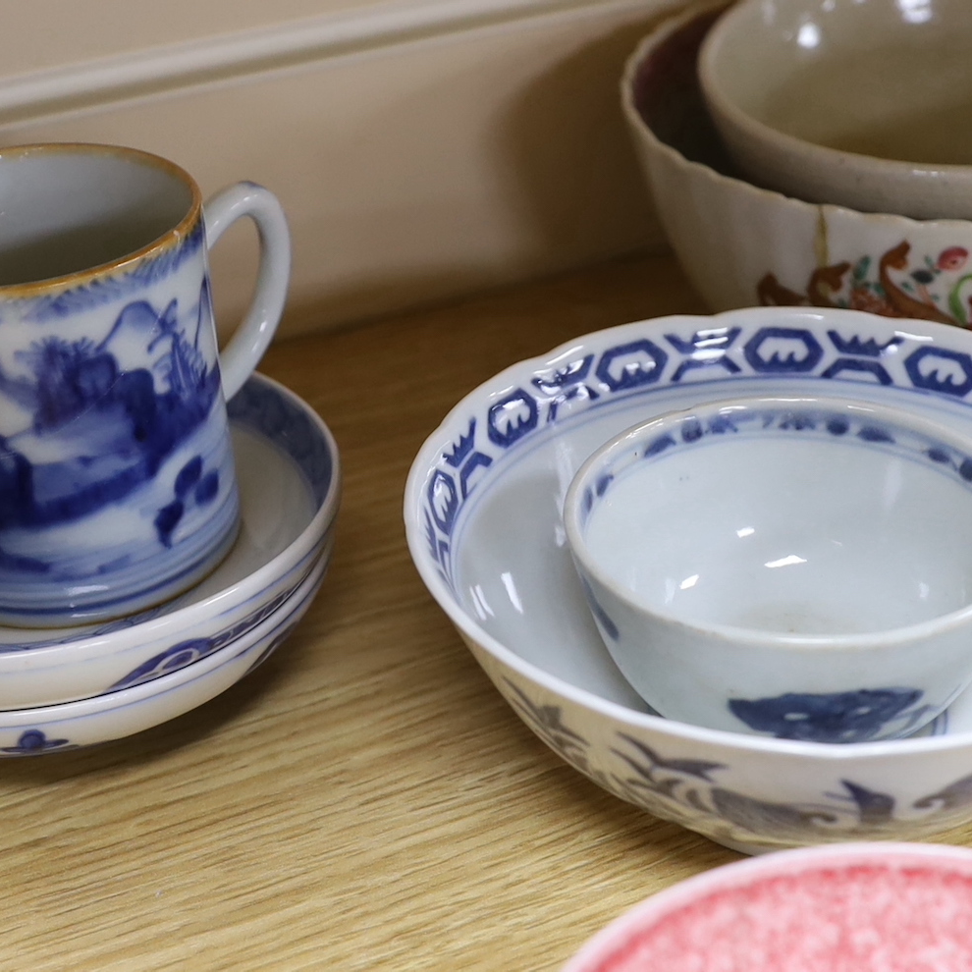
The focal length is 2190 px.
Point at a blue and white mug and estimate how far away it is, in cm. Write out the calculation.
Location: (59, 375)
Edge pixels: (43, 144), (74, 621)
Apparent span = sqrt((74 - 43)^2 + (621 - 144)^2) = 478 px
True span: about 8.6 cm
Depth = focal length * true span / apparent span = 2190 * 8.6 / 478 = 39.4 cm
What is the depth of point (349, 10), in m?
0.49
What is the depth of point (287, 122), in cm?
49.3
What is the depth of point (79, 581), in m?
0.40
